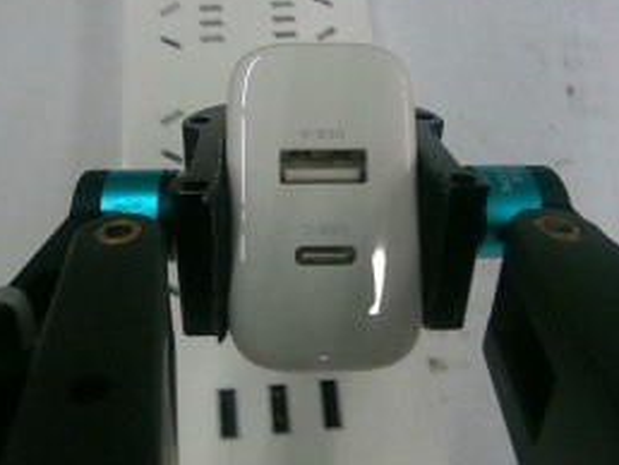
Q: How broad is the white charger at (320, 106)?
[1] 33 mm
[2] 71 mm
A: [1]
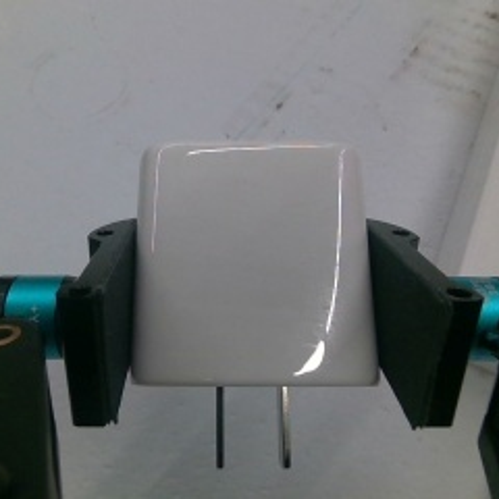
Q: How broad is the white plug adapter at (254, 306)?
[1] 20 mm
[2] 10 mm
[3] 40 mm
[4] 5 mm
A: [3]
